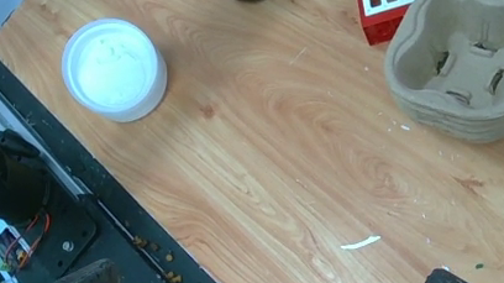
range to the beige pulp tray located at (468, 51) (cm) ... 41.1
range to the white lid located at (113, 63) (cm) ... 52.6
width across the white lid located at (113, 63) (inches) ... 4.0
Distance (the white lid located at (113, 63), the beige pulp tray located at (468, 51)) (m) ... 0.336
